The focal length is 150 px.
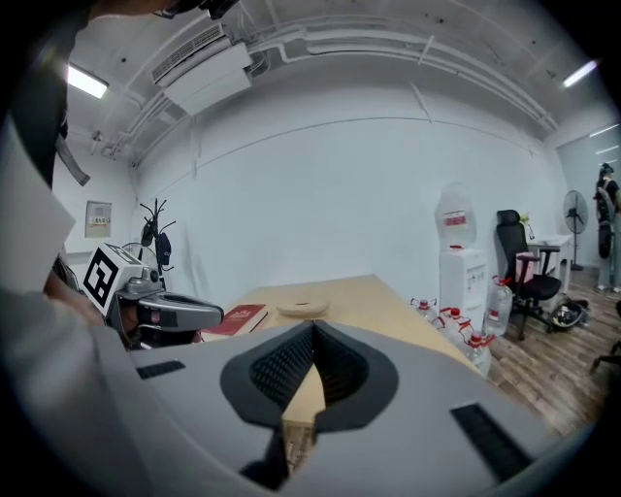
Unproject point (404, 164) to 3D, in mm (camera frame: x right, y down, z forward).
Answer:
(778, -727, 1031)

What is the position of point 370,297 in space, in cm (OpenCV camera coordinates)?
(28.7, 24.3, 69.1)

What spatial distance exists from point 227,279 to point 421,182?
1989mm

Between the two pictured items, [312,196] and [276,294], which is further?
[312,196]

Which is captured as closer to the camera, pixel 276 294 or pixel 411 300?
pixel 276 294

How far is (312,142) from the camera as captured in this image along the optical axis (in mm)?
1131

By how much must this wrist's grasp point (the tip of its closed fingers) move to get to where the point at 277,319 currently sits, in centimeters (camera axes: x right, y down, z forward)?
(-15.5, 26.2, 50.1)

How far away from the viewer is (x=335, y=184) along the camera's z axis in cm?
112.6

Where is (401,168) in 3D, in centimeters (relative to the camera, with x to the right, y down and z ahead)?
(74.5, -68.7, 103.8)

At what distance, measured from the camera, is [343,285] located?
3.123 ft

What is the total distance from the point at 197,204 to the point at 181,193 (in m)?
0.379

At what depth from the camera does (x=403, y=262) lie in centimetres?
107.6

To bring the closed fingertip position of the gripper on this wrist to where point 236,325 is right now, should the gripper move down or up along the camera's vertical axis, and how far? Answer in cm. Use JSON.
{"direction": "down", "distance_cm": 23.7}

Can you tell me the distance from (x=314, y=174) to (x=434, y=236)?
3.732ft

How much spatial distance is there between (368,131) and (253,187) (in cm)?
116.0

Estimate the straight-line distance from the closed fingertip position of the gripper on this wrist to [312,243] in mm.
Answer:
1072

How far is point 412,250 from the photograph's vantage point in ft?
3.476

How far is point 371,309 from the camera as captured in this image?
1.870 ft

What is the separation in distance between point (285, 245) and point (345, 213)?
55.6cm

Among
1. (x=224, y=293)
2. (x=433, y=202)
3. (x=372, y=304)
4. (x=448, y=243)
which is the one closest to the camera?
(x=372, y=304)

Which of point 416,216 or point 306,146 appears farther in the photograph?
point 306,146

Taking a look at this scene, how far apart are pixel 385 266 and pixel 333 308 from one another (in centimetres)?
67.5

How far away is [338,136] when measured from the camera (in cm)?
109.7

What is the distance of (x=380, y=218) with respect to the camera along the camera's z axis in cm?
108.9

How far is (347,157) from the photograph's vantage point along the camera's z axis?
1.098 m

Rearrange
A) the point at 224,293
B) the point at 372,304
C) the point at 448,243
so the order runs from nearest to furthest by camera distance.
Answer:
1. the point at 372,304
2. the point at 448,243
3. the point at 224,293

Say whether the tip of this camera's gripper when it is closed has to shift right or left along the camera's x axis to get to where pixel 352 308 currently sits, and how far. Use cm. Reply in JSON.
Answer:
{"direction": "right", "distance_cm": 18.2}
